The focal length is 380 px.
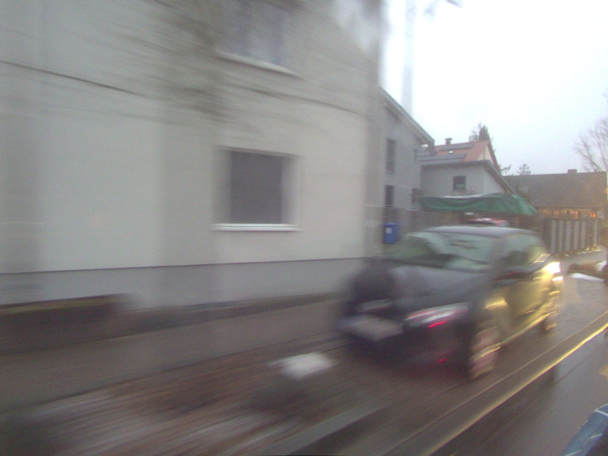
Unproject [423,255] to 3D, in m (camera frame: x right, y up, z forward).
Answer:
(1.82, -0.40, 5.74)

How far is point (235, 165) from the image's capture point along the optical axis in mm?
6505

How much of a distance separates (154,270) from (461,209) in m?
15.7

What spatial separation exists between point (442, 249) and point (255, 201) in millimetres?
3239

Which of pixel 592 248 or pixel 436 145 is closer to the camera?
pixel 592 248

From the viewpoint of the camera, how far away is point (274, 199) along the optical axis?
6.90 metres

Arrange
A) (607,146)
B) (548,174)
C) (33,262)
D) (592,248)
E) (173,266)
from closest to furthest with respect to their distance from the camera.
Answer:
1. (33,262)
2. (173,266)
3. (607,146)
4. (592,248)
5. (548,174)

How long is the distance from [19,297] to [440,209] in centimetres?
1735

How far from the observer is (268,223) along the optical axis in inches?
270

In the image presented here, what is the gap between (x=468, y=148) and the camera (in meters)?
40.5

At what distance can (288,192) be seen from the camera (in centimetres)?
705

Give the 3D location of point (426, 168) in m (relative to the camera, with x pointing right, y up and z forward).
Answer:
(9.54, 4.45, 29.39)

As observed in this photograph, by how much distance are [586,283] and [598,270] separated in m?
2.21

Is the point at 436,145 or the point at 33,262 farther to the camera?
the point at 436,145

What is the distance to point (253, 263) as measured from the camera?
6634mm

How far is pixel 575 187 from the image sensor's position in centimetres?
4763

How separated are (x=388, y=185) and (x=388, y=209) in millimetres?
4467

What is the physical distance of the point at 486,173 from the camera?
26098 mm

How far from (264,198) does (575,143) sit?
11844 millimetres

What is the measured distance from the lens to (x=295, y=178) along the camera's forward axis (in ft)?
23.1

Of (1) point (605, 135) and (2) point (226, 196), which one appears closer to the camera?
(2) point (226, 196)

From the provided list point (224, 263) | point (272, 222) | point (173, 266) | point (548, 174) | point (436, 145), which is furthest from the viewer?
point (548, 174)

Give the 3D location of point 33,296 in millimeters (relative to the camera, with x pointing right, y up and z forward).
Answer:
(-3588, -872, 5014)
